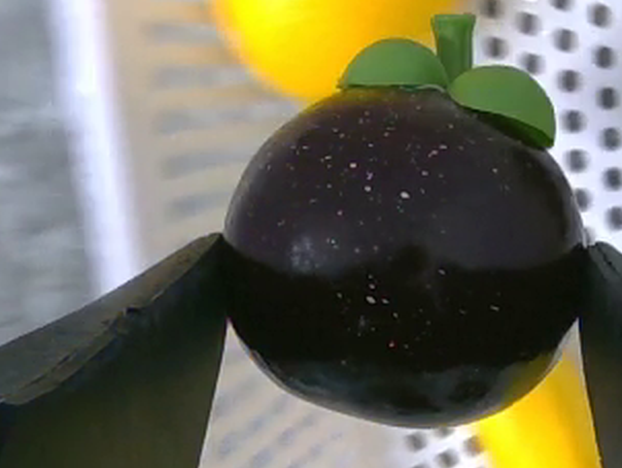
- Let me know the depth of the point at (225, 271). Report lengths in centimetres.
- 14.2 centimetres
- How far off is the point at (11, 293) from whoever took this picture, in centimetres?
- 36.7 centimetres
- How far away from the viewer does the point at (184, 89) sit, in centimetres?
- 22.1 centimetres
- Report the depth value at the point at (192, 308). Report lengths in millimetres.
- 130 millimetres
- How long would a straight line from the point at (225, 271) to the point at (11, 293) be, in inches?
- 9.9 inches
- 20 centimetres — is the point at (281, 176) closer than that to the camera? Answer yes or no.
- yes
